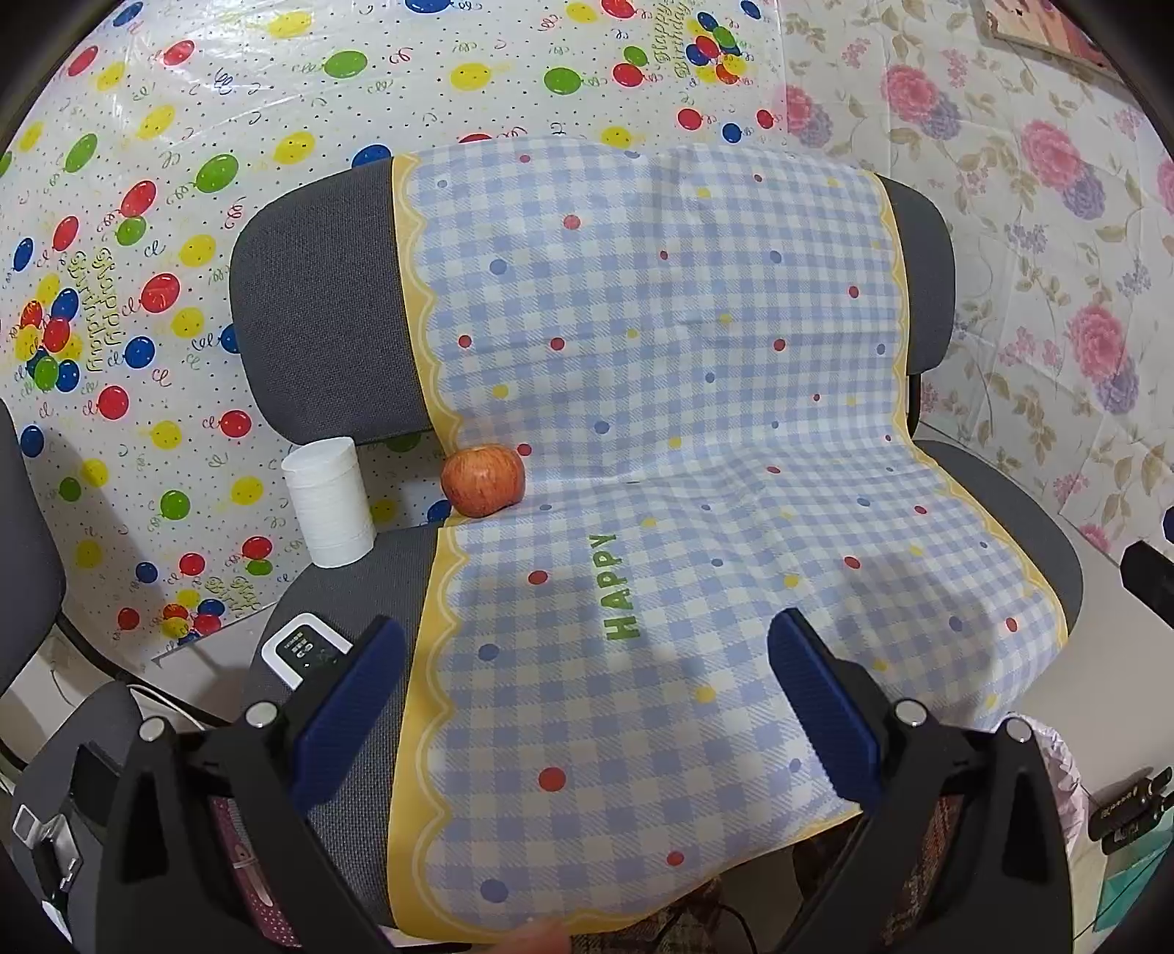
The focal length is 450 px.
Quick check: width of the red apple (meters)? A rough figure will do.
0.08 m
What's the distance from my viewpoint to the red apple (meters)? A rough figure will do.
0.41 m
